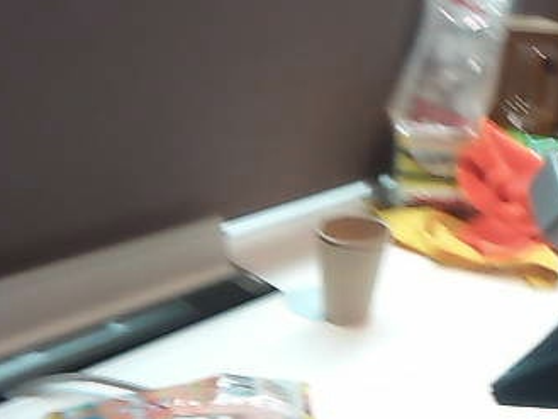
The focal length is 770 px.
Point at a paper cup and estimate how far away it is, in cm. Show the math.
Location: (350, 240)
Edge pixels: (352, 216), (352, 323)
Apparent size = 323 - 216 = 107 px
True size ≈ 11.1 cm
Depth = focal length × true size / apparent size = 770 × 11.1 / 107 = 79.9 cm
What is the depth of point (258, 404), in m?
0.493
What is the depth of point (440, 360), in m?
0.760
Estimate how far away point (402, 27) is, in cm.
100.6
